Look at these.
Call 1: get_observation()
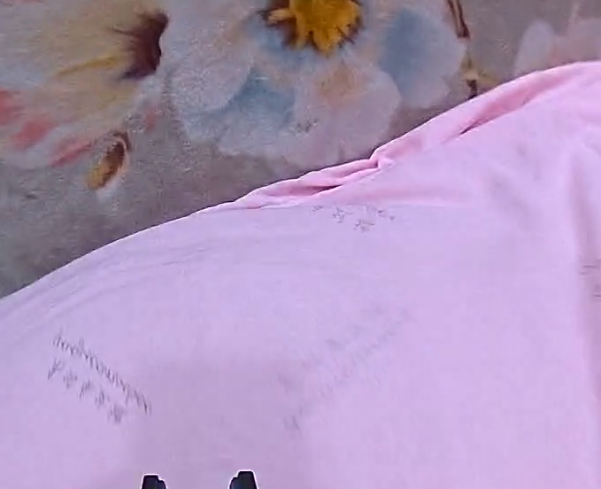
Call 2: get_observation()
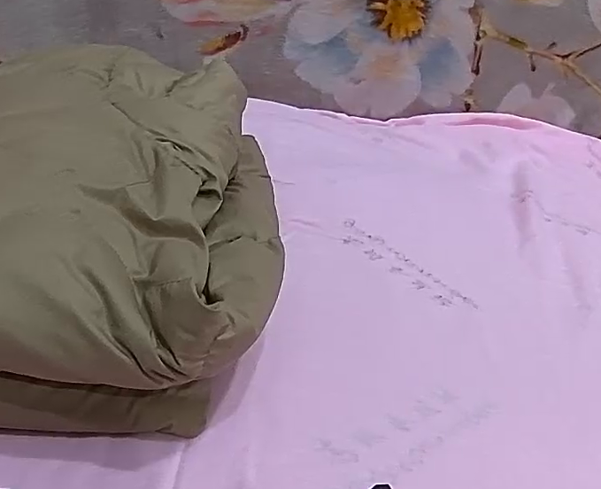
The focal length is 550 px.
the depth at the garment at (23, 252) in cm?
16.6
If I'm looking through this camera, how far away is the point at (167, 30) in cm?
56.5
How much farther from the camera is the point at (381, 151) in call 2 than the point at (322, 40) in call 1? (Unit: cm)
15.3
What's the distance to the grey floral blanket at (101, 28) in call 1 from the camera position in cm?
33.3
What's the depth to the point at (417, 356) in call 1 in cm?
27.9
